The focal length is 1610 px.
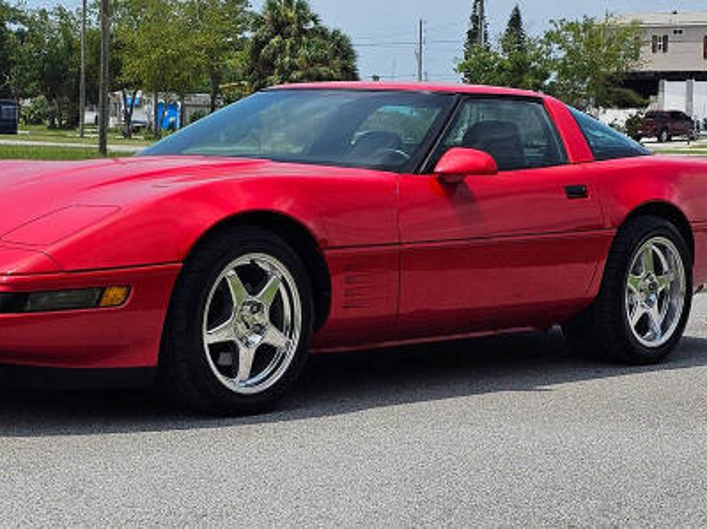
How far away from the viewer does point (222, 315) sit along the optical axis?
19.2 ft

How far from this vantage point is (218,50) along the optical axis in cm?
6680

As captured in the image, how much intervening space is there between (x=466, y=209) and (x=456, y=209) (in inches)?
2.8

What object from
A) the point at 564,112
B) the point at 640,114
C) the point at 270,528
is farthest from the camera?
the point at 640,114

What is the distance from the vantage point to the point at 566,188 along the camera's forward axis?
7198 mm

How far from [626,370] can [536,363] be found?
1.42 ft

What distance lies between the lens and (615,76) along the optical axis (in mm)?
63732

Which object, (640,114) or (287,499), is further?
(640,114)

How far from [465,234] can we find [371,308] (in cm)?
58

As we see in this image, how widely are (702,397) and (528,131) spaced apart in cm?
142

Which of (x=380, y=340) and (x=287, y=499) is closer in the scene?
(x=287, y=499)

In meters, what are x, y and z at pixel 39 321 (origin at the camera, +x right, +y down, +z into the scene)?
(-1.04, 0.19, 5.29)

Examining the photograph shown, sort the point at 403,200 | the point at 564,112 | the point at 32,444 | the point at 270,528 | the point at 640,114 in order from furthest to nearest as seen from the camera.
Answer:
1. the point at 640,114
2. the point at 564,112
3. the point at 403,200
4. the point at 32,444
5. the point at 270,528

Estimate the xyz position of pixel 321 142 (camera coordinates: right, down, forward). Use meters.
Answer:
(-0.13, -0.51, 6.67)

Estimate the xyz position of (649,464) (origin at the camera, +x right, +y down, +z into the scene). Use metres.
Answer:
(0.98, 0.66, 5.39)

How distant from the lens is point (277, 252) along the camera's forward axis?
19.3 ft

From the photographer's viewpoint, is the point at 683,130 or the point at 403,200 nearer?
the point at 403,200

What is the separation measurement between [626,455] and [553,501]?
800mm

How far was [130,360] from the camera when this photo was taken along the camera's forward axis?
18.2 ft

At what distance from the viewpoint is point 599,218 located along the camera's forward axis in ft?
24.2

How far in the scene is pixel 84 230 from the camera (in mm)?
5418

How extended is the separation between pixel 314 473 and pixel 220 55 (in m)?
63.6

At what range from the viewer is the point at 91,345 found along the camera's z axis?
5.43m
